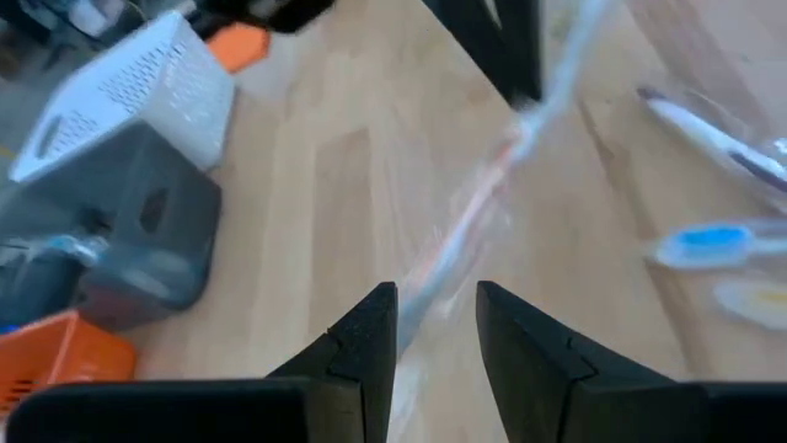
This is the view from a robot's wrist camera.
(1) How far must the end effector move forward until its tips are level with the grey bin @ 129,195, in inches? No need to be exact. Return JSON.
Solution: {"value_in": 6}
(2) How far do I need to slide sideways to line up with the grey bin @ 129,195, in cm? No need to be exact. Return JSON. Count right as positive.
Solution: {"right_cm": -19}
